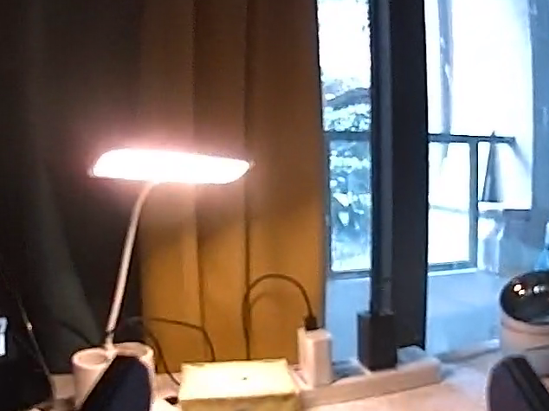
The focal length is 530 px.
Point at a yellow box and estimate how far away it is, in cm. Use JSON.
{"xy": [224, 399], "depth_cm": 49.8}
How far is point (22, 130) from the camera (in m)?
0.515
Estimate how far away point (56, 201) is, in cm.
54.8
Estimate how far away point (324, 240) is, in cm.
63.5
